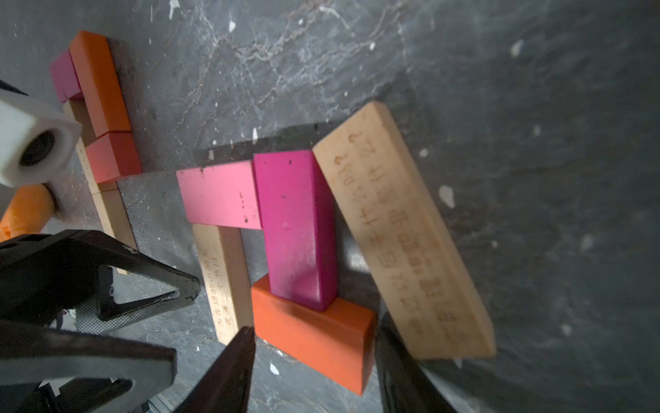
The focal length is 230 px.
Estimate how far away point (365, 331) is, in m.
0.089
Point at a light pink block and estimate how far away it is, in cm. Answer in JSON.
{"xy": [218, 192], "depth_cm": 11.2}
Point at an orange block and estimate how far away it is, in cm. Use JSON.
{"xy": [90, 48], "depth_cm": 15.5}
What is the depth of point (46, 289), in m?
0.131
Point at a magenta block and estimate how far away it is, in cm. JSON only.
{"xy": [296, 201], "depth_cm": 8.8}
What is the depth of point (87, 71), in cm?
15.8
